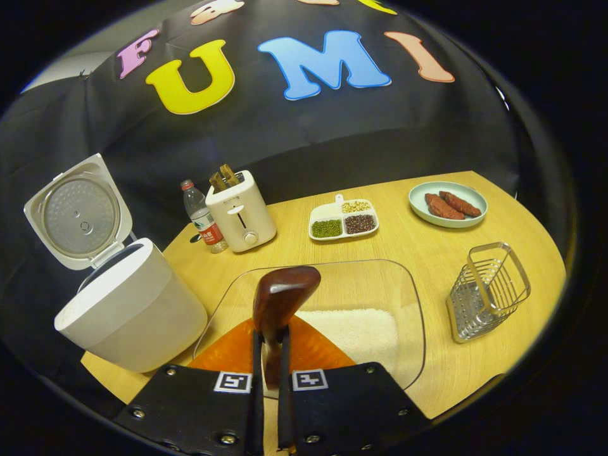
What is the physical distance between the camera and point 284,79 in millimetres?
444

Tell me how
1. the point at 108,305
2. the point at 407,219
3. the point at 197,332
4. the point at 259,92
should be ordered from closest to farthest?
the point at 108,305, the point at 197,332, the point at 407,219, the point at 259,92

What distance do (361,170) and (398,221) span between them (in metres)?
0.25

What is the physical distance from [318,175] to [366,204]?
19.3 centimetres

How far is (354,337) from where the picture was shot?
0.729 ft

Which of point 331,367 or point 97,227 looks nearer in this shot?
point 331,367

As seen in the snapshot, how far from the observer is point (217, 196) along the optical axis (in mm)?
410

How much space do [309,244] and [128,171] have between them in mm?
797

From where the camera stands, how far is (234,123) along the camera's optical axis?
0.53 meters

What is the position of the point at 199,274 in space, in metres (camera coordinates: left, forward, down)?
(0.255, 0.443, 0.132)

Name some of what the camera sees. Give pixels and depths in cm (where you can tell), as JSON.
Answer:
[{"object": "water bottle", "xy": [201, 219]}, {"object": "dark wooden spoon", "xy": [282, 295], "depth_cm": 8.0}, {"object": "open cooker", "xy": [135, 313], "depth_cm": 16.1}, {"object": "wire chopstick holder", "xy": [486, 291]}, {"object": "glass dish", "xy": [401, 285]}, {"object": "wooden table", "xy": [433, 244], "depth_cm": 32.6}]

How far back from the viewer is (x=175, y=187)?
0.64 m

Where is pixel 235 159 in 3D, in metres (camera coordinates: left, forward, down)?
(0.210, 0.593, -0.252)

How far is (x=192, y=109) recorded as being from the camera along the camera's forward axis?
1.591 feet

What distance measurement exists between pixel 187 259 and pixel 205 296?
21.8 centimetres

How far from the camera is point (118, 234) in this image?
12.25 inches

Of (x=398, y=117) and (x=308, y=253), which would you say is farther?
(x=398, y=117)

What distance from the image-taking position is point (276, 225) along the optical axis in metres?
0.55
